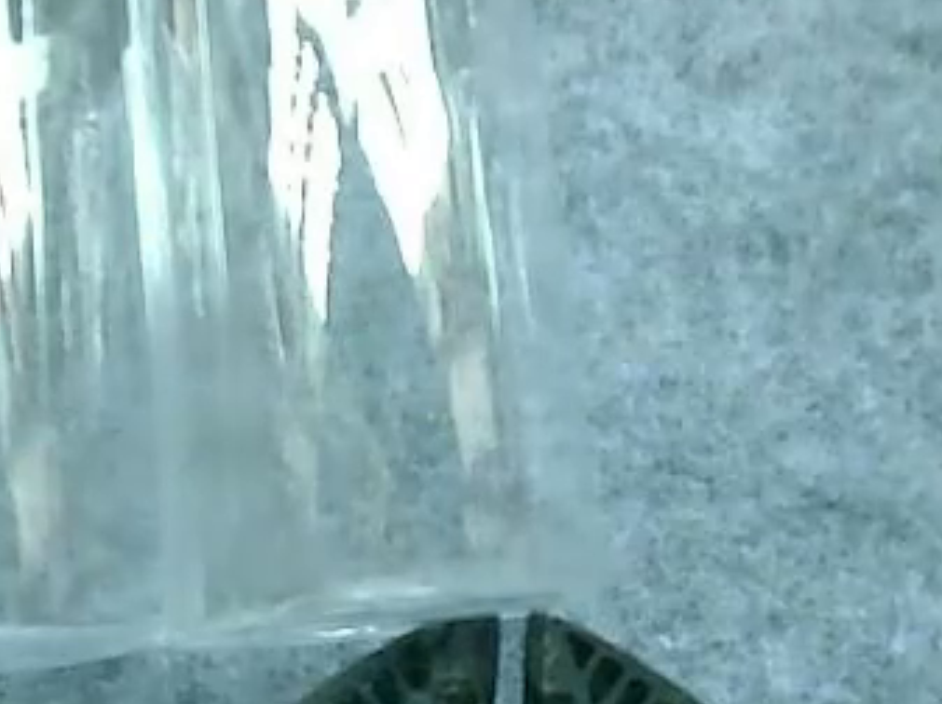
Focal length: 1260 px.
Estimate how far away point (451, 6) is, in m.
0.150
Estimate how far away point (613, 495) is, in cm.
14.0
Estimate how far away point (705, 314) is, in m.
0.142
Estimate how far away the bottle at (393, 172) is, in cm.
14.5
